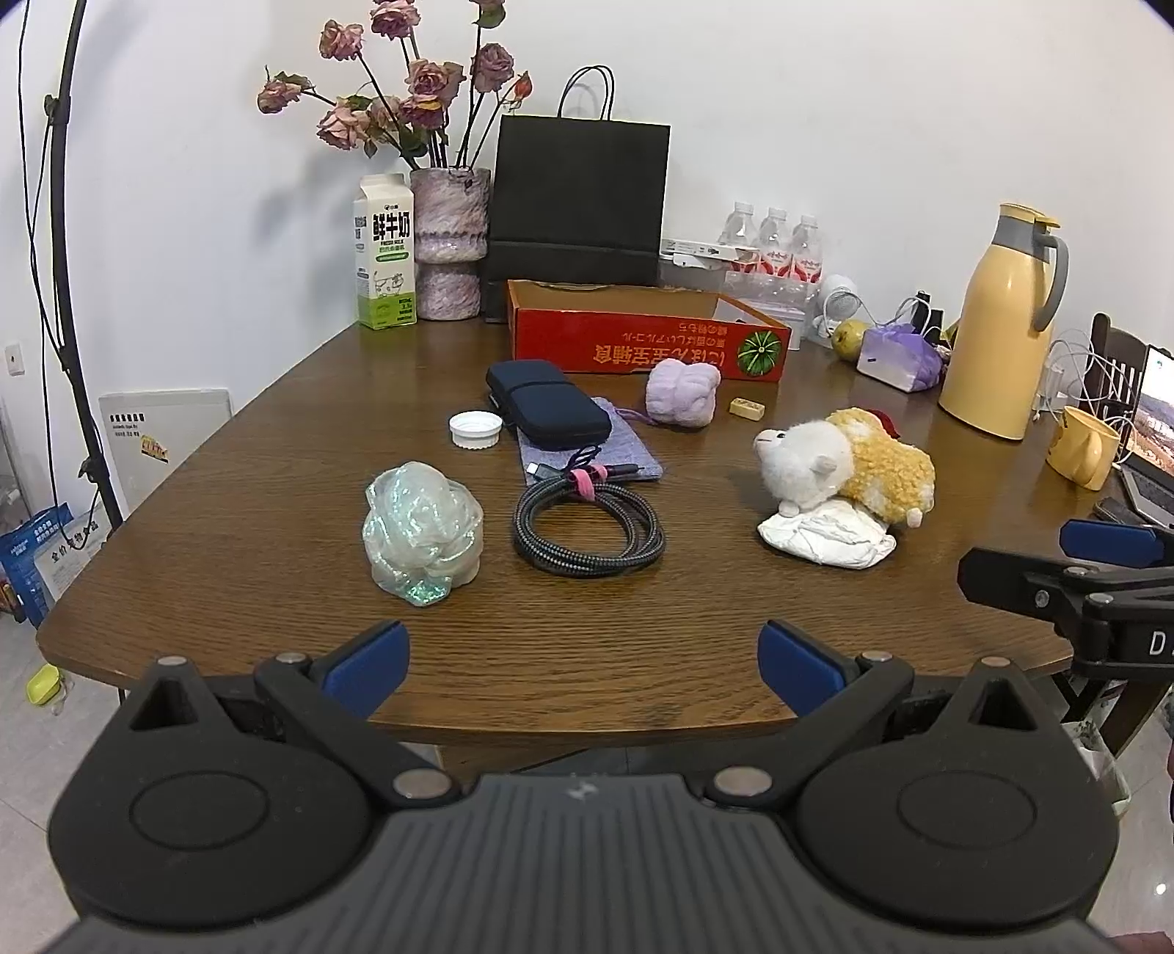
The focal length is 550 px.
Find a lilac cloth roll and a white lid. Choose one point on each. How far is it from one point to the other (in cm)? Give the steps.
Lilac cloth roll: pixel (683, 393), depth ≈ 45.1 cm
White lid: pixel (475, 430), depth ≈ 41.0 cm
Offset across the image ≈ 16.9 cm
Depth offset = 45.1 − 41.0 = 4.1 cm
Straight-line distance = √(offset across the image² + depth offset²) = √(16.9² + 4.1²) = 17.4 cm
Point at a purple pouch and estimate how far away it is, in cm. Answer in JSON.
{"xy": [624, 448], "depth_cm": 42.2}
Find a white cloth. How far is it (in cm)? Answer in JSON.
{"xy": [826, 533], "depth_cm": 31.7}
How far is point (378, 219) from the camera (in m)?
0.66
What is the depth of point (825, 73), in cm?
68.9
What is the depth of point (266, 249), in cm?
80.9
